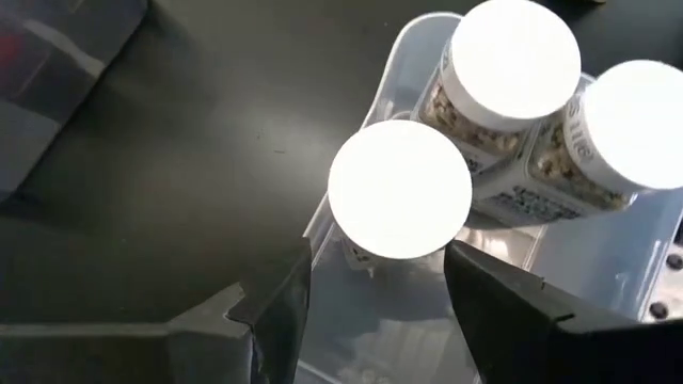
[request] If this photo were mirrored horizontally, which would appear on the right, the silver-lidded spice jar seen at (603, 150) or the lid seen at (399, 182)?
A) the silver-lidded spice jar
B) the lid
[reply] B)
[request] If this image were projected onto a thin translucent screen, which side of the lid would the silver-lidded spice jar seem to be on, left or right, to someone standing behind the screen?
A) right
B) left
[reply] B)
